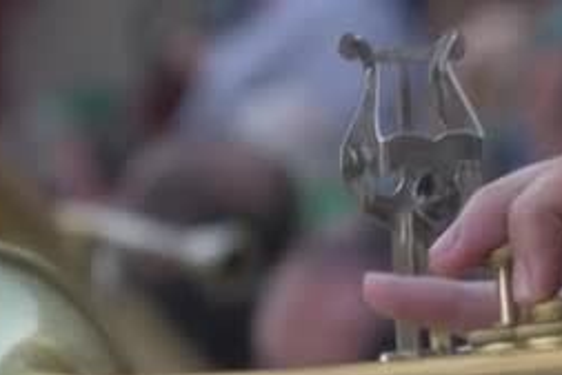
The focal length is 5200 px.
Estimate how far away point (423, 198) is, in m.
1.614
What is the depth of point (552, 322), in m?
1.546
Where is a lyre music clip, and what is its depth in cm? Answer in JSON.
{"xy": [412, 158], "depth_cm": 160.5}
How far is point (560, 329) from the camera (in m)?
1.541
